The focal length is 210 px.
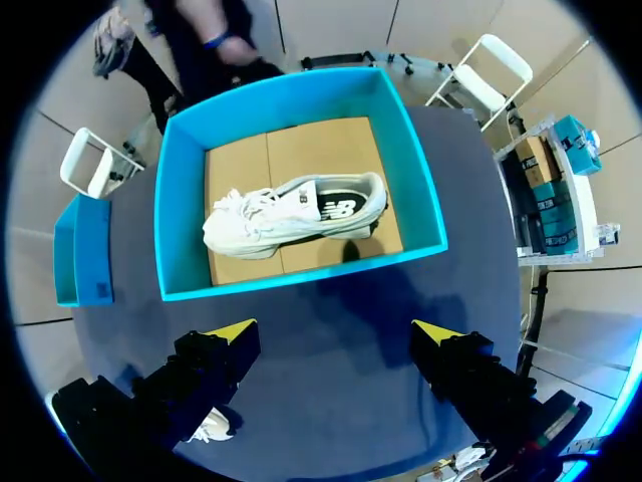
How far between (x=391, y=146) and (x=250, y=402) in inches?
21.99

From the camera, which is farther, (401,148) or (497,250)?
(497,250)

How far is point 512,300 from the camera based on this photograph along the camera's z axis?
0.363 m

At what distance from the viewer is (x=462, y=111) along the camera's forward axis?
1.304ft

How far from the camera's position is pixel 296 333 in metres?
0.345

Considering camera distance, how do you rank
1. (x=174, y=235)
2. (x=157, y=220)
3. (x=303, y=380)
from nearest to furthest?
(x=157, y=220) → (x=174, y=235) → (x=303, y=380)

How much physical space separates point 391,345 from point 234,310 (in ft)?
0.973

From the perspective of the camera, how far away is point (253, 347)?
9.8 cm

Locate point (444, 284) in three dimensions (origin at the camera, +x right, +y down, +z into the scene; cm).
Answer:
(20.9, 7.2, 36.0)

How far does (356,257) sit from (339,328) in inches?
5.04

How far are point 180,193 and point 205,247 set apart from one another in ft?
0.372

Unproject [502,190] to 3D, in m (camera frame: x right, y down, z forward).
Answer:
(0.407, -0.138, 0.384)

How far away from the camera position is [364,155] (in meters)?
0.370

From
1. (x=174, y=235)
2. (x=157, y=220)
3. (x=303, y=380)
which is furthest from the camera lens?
(x=303, y=380)

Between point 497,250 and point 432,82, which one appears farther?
point 432,82

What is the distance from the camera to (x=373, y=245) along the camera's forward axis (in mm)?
360

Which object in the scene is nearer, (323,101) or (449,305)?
(323,101)

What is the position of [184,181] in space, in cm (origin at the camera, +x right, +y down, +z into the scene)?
(-26.2, -11.4, 28.5)

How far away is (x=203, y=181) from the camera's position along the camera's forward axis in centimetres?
35.1

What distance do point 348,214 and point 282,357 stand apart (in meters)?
0.279

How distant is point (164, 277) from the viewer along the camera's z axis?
212mm

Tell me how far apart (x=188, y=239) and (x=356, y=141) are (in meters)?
0.353

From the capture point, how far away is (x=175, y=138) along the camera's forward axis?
248 mm
